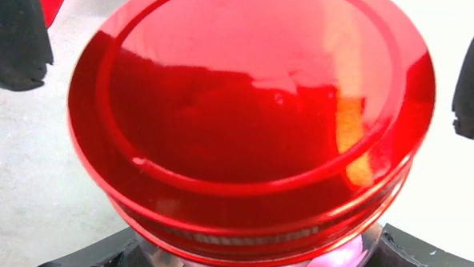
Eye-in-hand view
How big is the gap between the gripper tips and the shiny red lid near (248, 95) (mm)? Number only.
102
